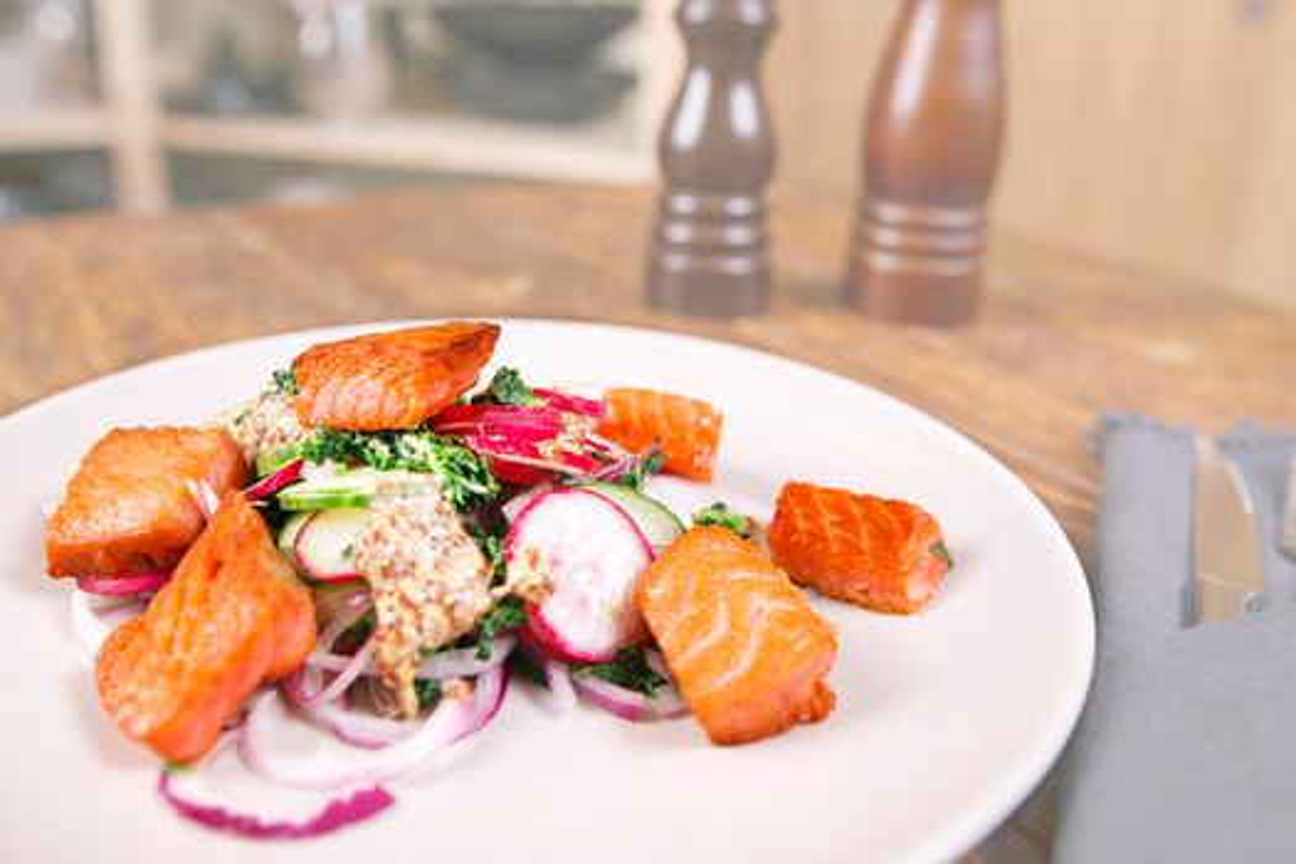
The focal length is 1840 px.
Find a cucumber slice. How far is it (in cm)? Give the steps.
Pixel: (643, 514)
Edges: (583, 485), (675, 536)
Size in pixels = sqrt((675 - 583)**2 + (536 - 485)**2) = 105 px
Actual size ~ 2.8 cm
Distance from the camera = focal length * actual size / size in pixels = 1840 * 2.8 / 105 = 49.1 cm
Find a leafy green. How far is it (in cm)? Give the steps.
Pixel: (411, 457)
Edges: (304, 438), (497, 482)
Size in pixels = sqrt((497 - 304)**2 + (482 - 438)**2) = 198 px
Actual size ~ 5.2 cm
Distance from the camera = focal length * actual size / size in pixels = 1840 * 5.2 / 198 = 48.3 cm
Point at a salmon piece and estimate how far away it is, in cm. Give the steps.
Pixel: (208, 638)
Edges: (134, 736), (272, 544)
Size in pixels = sqrt((272 - 134)**2 + (736 - 544)**2) = 236 px
Actual size ~ 5.5 cm
Distance from the camera = focal length * actual size / size in pixels = 1840 * 5.5 / 236 = 42.9 cm
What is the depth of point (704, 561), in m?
0.46
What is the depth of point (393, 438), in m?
0.49
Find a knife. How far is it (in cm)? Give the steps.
Pixel: (1223, 539)
Edges: (1210, 438), (1230, 615)
Size in pixels = sqrt((1230 - 1210)**2 + (615 - 438)**2) = 178 px
Actual size ~ 5.3 cm
Distance from the camera = focal length * actual size / size in pixels = 1840 * 5.3 / 178 = 54.8 cm
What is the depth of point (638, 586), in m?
0.46
